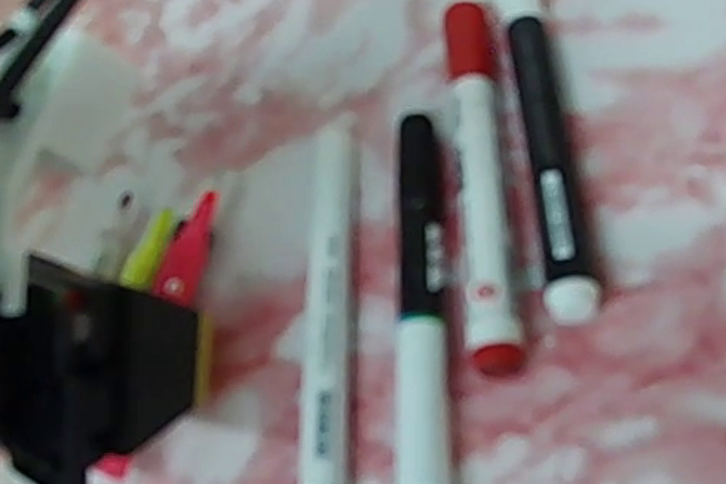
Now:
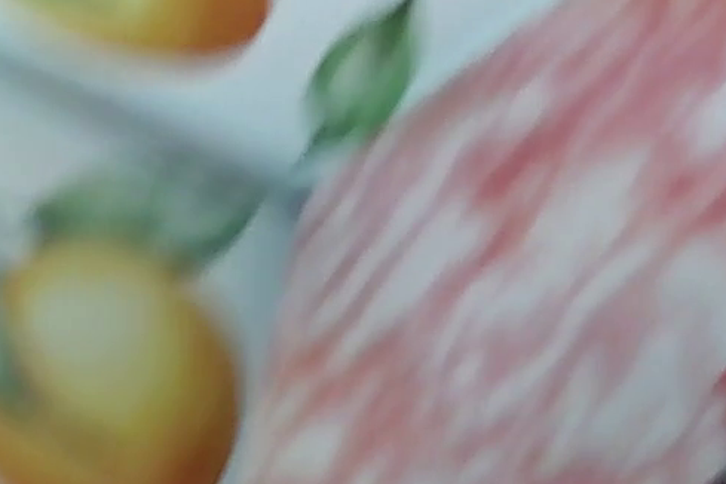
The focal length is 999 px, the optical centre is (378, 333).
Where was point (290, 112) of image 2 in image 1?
out of view
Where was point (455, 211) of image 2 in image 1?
out of view
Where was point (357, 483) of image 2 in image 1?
hidden
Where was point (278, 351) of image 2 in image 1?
out of view
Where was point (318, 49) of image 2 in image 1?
out of view
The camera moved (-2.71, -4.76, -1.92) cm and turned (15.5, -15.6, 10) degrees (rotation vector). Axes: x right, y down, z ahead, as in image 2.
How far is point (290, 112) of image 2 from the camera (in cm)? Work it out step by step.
Same point in image 1: out of view, so can't triangulate
Depth ≈ 87.5 cm
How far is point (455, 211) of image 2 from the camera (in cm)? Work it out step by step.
Same point in image 1: out of view, so can't triangulate
Depth ≈ 65.1 cm
